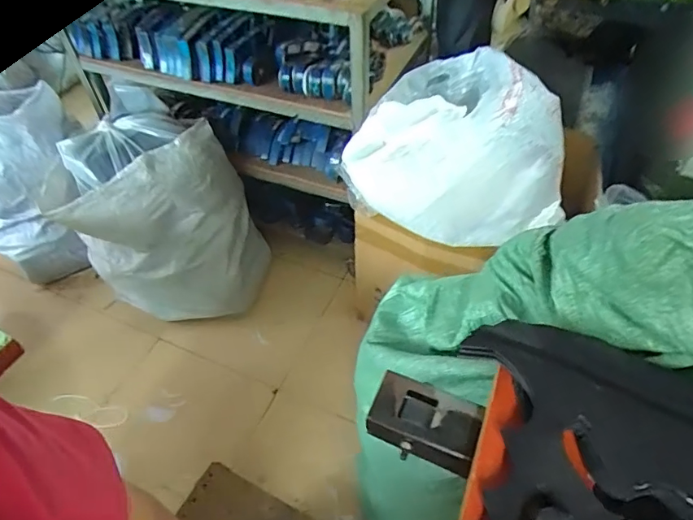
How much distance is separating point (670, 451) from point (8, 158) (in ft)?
5.449

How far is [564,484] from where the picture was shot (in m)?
0.417

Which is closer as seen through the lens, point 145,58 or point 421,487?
point 421,487

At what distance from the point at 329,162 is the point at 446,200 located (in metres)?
0.593

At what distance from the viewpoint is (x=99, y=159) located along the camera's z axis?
4.307 feet

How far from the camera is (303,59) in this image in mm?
1391

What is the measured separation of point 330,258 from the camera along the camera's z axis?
178.6cm

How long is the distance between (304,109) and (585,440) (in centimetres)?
111.2

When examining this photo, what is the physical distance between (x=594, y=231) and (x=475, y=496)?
28.8cm

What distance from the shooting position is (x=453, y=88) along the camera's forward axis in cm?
134.3

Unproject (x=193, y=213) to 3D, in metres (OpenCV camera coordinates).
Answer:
(-0.457, -0.140, 1.453)

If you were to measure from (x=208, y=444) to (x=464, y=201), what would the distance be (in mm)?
1093

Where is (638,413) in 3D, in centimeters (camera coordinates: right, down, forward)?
(25.4, 13.3, 42.1)

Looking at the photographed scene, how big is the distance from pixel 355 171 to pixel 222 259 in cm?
59.7

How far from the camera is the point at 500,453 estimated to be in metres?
0.450

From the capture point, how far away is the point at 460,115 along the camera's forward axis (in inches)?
43.09

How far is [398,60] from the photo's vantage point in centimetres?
160.8

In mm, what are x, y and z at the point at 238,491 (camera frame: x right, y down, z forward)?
(-280, 604, 1262)

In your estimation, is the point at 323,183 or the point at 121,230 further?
the point at 323,183

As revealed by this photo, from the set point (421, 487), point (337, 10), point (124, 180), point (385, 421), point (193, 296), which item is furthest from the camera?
point (193, 296)

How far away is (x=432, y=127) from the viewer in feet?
3.473

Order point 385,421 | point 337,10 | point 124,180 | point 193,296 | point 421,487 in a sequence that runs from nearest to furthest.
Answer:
point 385,421
point 421,487
point 337,10
point 124,180
point 193,296

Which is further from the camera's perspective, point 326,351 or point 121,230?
point 326,351
